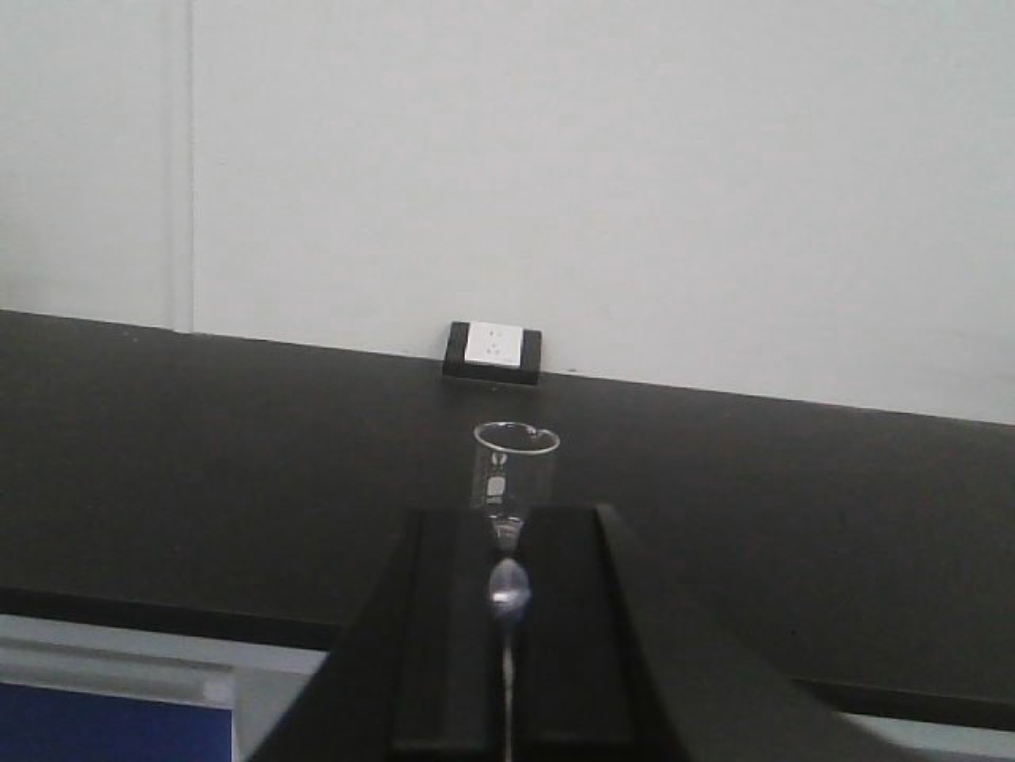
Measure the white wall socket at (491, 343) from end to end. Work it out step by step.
Real span ≈ 8.4 cm
Edges: (467, 341), (521, 347)
Apparent span = sqrt((521 - 467)^2 + (347 - 341)^2) = 54 px
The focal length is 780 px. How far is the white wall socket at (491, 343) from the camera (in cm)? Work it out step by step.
Depth = focal length * real span / apparent span = 780 * 8.4 / 54 = 121.3 cm
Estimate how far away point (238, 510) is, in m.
0.71
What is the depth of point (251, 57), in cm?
116.3
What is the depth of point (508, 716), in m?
0.08
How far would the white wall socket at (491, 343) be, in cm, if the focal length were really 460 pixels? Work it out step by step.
Depth = focal length * real span / apparent span = 460 * 8.4 / 54 = 71.6 cm
